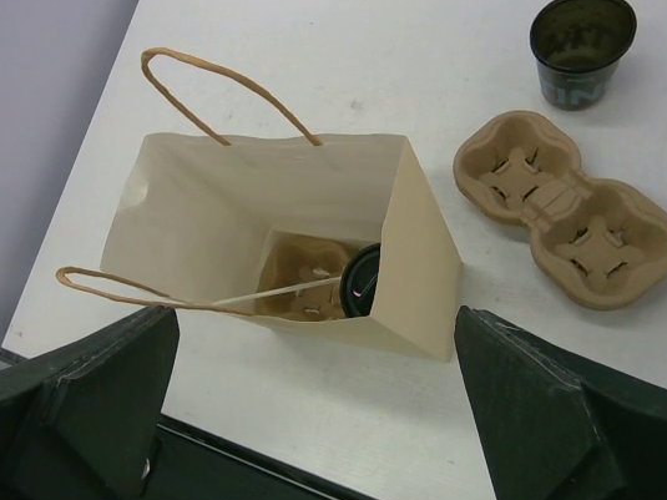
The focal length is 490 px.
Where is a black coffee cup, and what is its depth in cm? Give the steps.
Position in the image: (581, 34)
Endpoints: (534, 22), (616, 67)
Span in pixels = sqrt((616 - 534)^2 + (67 - 22)^2) = 94 px
Real span ≈ 8.6 cm
Distance from the camera = focal length * real span / span in pixels = 490 * 8.6 / 94 = 44.8 cm
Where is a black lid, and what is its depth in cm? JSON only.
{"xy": [359, 277], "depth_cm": 43.4}
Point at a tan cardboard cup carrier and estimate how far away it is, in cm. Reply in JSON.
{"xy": [207, 205], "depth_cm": 43.5}
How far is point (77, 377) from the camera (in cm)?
8.8
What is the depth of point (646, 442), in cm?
6.1
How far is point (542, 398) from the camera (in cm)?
8.9
